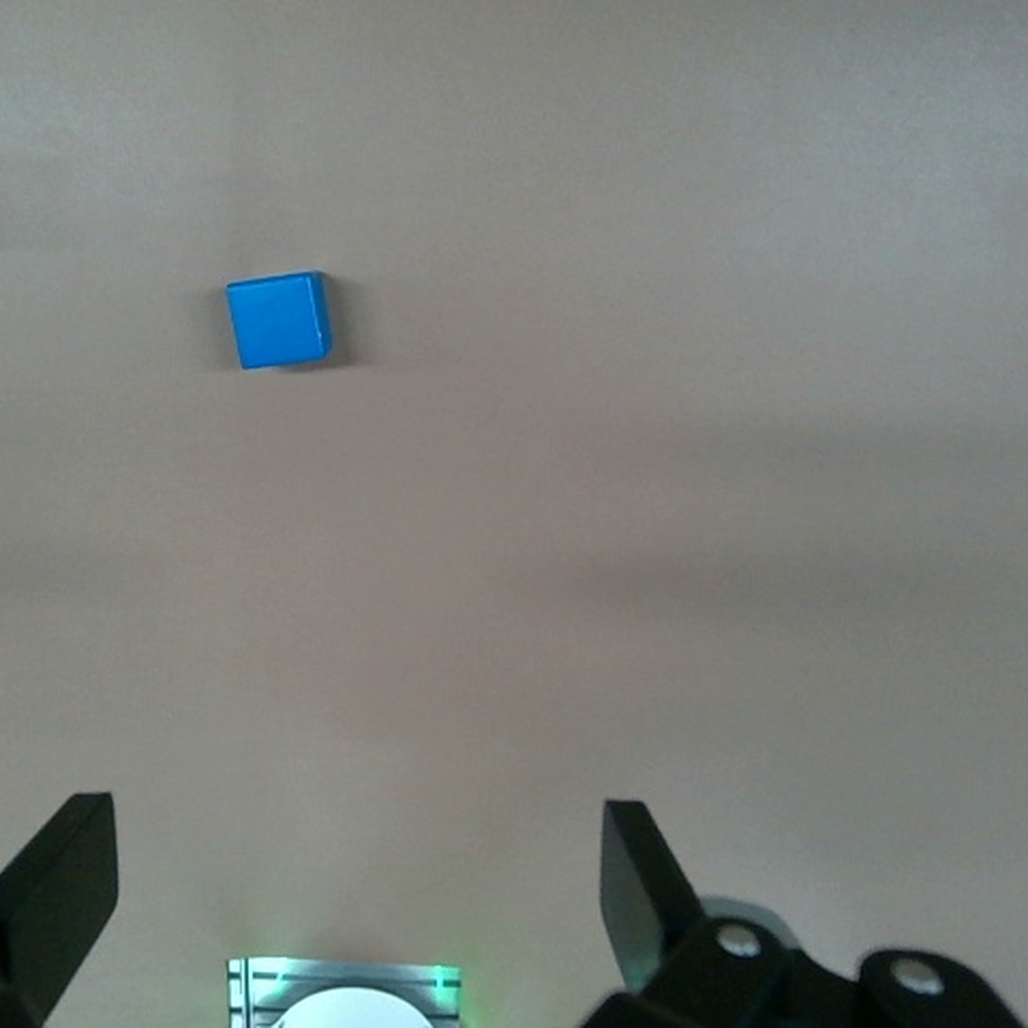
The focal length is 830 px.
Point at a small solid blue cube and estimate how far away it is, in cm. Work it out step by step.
Position in the image: (281, 326)
Edges: (234, 328), (327, 313)
Apparent size = √((327 − 234)² + (328 − 313)²) = 94 px
True size ≈ 5.5 cm
Depth = focal length × true size / apparent size = 830 × 5.5 / 94 = 48.6 cm
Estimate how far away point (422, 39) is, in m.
0.473
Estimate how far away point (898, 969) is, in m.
0.098
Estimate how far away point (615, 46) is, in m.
0.473
